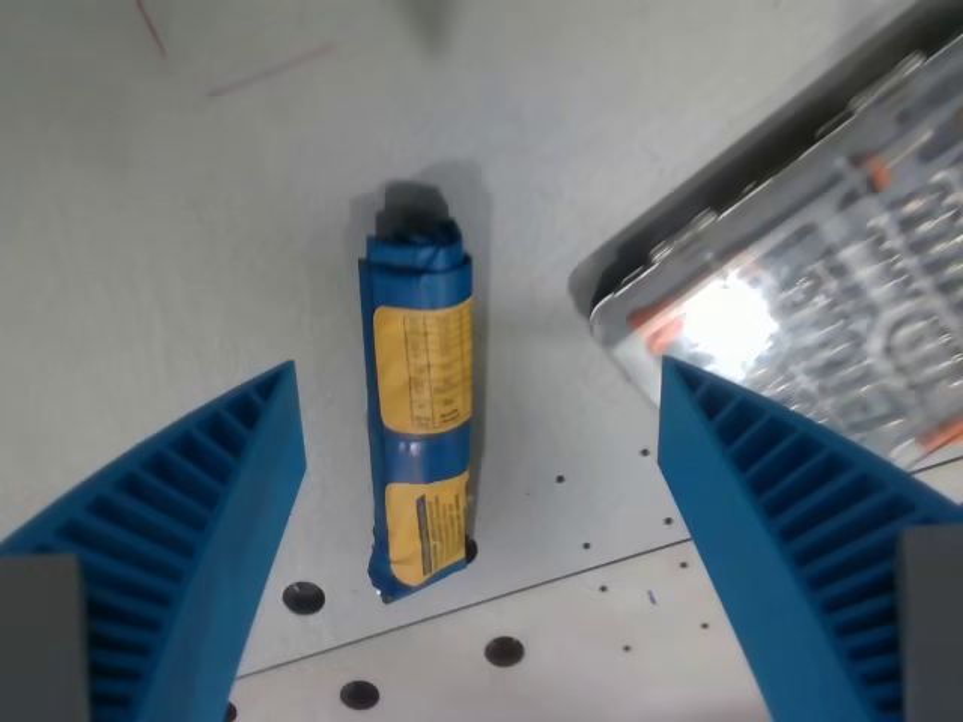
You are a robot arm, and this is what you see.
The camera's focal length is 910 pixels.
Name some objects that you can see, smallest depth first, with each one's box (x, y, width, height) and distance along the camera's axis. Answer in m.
blue rolled package: [360, 220, 112, 382]; 0.300 m
clear plastic organizer case: [591, 41, 372, 427]; 0.317 m

